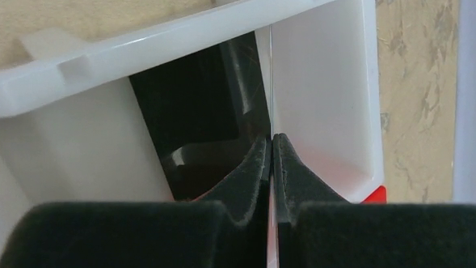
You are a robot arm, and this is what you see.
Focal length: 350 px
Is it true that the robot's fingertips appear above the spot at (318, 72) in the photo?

No.

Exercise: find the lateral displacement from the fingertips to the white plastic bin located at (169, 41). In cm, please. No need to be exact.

About 3 centimeters left.

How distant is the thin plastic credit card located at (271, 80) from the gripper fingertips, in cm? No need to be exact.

About 7 centimeters straight-line.

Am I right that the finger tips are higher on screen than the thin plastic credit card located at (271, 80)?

No.

